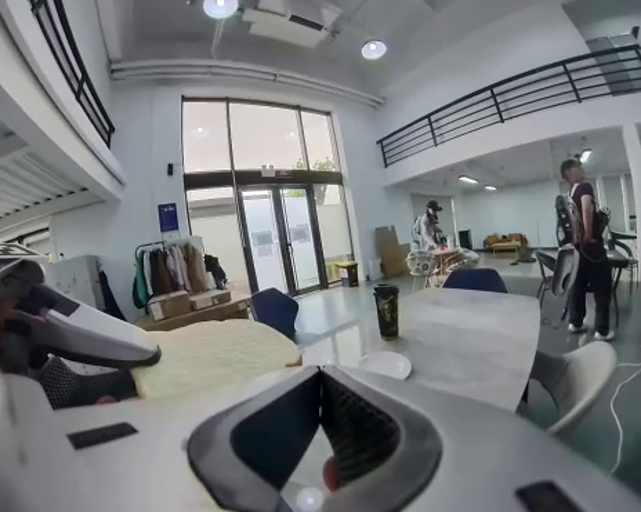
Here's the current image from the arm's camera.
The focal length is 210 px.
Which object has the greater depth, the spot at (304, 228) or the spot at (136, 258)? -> The spot at (304, 228)
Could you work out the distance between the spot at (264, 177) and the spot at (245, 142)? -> 0.80 meters
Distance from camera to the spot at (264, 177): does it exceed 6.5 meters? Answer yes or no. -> No
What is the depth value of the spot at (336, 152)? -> 4.59 meters
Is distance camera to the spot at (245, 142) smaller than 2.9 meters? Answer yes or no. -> No
